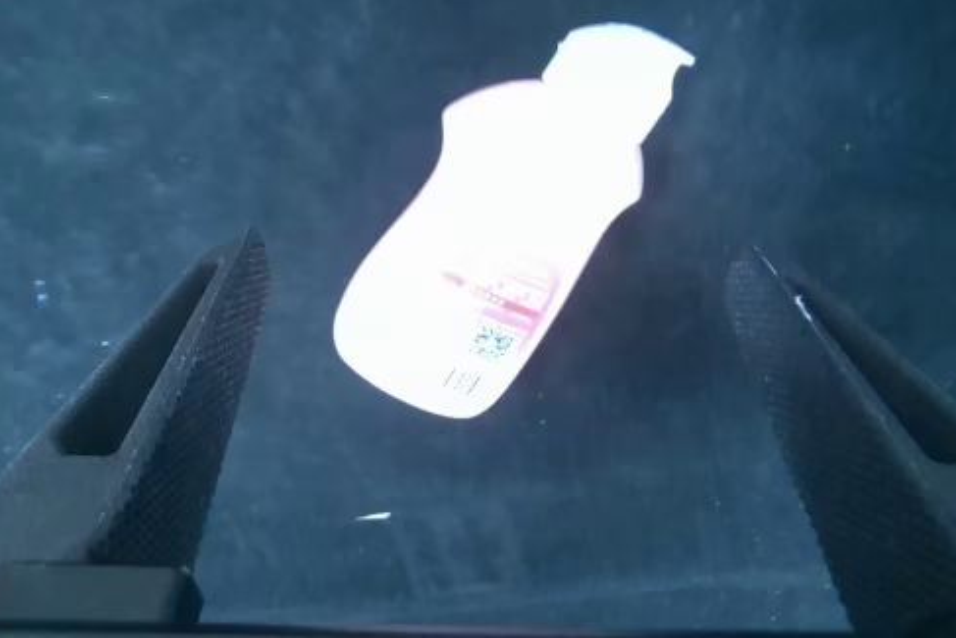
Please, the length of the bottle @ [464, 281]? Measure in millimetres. 108 mm
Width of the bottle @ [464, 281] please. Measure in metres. 0.043 m
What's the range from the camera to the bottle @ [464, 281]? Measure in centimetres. 15.8 cm
